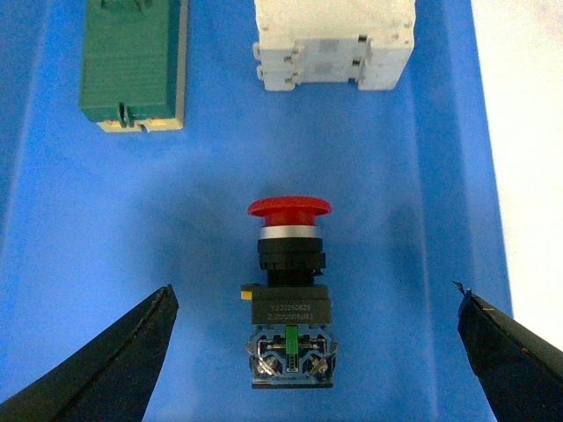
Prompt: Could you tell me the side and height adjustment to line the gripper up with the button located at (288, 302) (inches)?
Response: 0.2 inches to the left, 1.2 inches down

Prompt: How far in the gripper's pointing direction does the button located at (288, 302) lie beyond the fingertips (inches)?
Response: 1.1 inches

